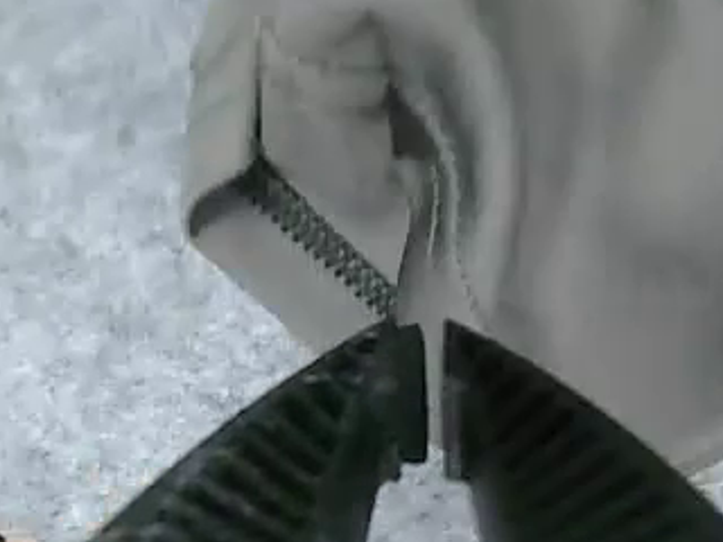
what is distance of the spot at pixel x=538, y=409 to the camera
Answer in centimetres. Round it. Approximately 11 cm
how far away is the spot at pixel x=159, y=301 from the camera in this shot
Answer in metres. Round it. Approximately 0.18 m
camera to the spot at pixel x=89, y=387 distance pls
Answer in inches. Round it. Approximately 8 in
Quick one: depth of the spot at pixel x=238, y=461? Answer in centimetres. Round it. Approximately 11 cm
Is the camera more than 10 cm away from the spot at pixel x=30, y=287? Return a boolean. True
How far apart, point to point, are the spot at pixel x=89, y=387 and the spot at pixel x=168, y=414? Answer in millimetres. Approximately 15 mm
